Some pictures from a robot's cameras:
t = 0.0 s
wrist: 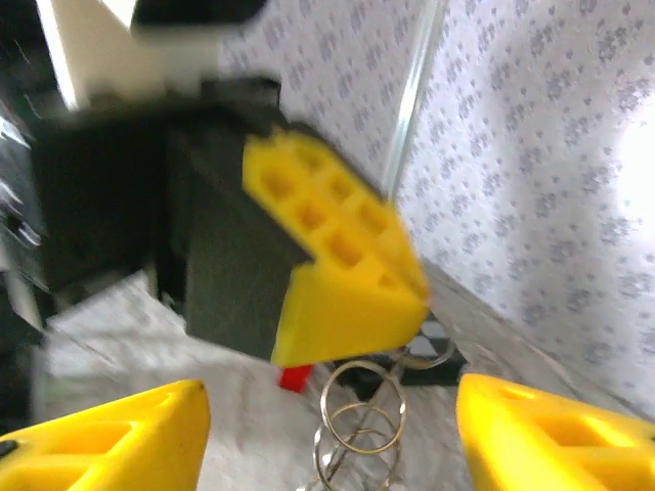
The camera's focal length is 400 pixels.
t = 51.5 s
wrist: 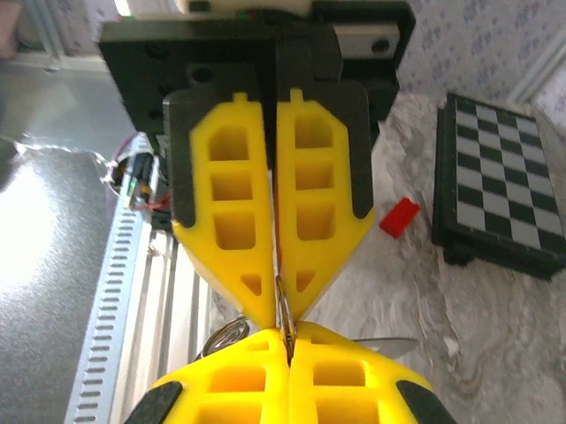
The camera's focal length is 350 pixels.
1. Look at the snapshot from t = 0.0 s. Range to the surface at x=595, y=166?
Around 637 mm
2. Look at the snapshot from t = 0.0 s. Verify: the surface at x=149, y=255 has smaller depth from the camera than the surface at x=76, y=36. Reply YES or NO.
NO
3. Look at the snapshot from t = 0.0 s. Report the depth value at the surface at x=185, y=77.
Around 122 mm
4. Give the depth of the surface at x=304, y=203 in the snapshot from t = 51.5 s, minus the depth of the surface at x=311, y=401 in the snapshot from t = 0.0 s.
-399 mm
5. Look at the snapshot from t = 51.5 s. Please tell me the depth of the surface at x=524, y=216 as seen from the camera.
Around 510 mm
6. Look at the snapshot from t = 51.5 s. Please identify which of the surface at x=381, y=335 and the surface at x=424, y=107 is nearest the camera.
The surface at x=381, y=335
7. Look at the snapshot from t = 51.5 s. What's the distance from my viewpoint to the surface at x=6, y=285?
Around 390 mm
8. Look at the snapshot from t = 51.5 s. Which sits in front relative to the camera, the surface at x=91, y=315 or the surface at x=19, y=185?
The surface at x=91, y=315
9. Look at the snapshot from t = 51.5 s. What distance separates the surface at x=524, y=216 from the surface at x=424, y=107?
Around 315 mm
